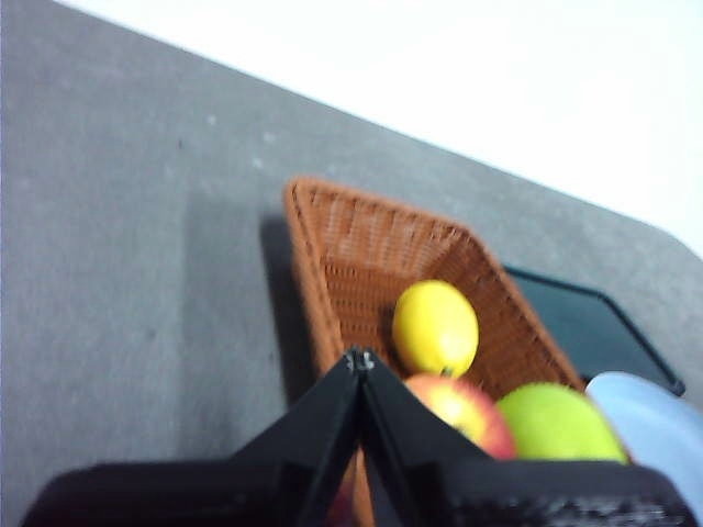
Query: If the end effector travels 13 inches straight along where it's pointed, does it stop short of the lemon at 435,324?
[A] No
[B] Yes
Result: A
Query: If I wanted my jaws lined up with the green apple at 555,423, how far would I slide sideways?
[A] left: 4.1 inches
[B] right: 4.1 inches
Result: B
Query: In the wrist view, how should the gripper be shifted to sit in line with the red apple at 455,400?
[A] left: 1.9 inches / up: 3.1 inches
[B] right: 1.9 inches / down: 3.1 inches
[C] left: 1.9 inches / down: 3.1 inches
[D] right: 1.9 inches / up: 3.1 inches
Result: B
Query: Across and up/down, how far is the light-blue plate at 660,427 from where the TCP is pointing?
[A] left: 10.9 inches / up: 9.1 inches
[B] right: 10.9 inches / up: 9.1 inches
[C] right: 10.9 inches / down: 9.1 inches
[D] left: 10.9 inches / down: 9.1 inches
Result: C
Query: How far must the jaws travel forward to reach the level of the light-blue plate?
[A] 10.4 inches
[B] 5.9 inches
[C] 18.4 inches
Result: A
